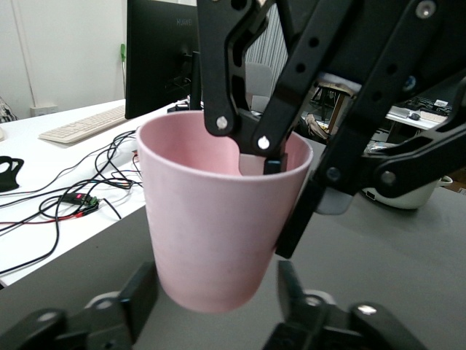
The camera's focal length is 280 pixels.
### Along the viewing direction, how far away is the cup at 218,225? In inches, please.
5 inches

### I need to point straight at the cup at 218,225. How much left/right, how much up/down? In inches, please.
0 inches to the right, 2 inches up

